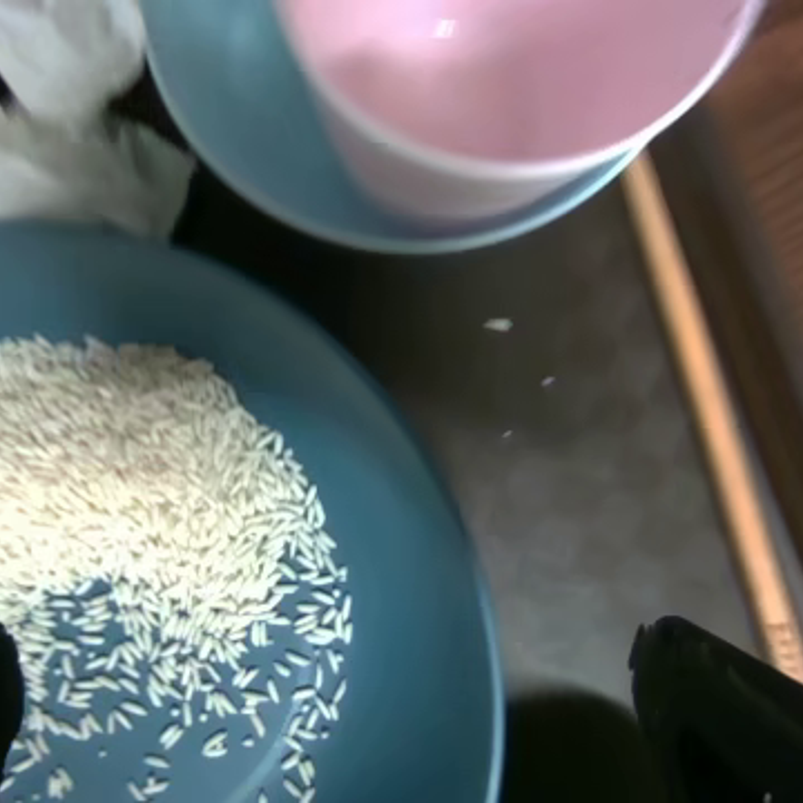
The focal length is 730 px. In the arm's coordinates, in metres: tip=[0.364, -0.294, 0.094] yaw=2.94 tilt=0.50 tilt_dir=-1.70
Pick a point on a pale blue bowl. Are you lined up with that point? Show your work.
Pale blue bowl: at (230, 79)
Spot straight below the gripper: (331, 551)
Error right in the picture ≈ -0.022 m
Error up in the picture ≈ 0.108 m
Picture right, in the arm's axes = (cos(yaw), sin(yaw)) = (cos(2.94), sin(2.94)) = (-0.980, 0.200)
Picture up, in the arm's axes = (-sin(yaw), cos(yaw)) = (-0.200, -0.980)
Move = error right · picture right + error up · picture up = -0.022 · (-0.980, 0.200) + 0.108 · (-0.200, -0.980) = (0.000, -0.110) m
Target = tip + move = (0.364, -0.294) + (0.000, -0.110) = (0.364, -0.404) m
Distance to move = √(0.000² + (-0.110)²) = 0.110 m
Lined up (within 0.02 m)? 0.110 ≥ 0.02, so no
